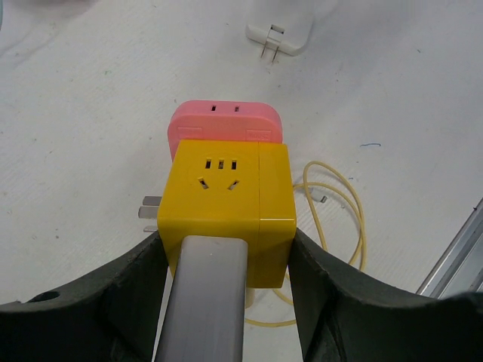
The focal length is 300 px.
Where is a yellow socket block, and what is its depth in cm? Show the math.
Position in the image: (229, 188)
Edges: (159, 211), (295, 216)
Apparent size = sqrt((295 - 159)**2 + (216 - 211)**2) = 136 px
Real size ~ 5.7 cm
Distance = focal length * real size / apparent size = 300 * 5.7 / 136 = 12.6 cm
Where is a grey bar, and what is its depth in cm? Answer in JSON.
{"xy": [201, 331], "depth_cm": 9.1}
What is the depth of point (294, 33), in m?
0.307
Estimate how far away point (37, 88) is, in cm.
26.8
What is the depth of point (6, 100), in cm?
26.3
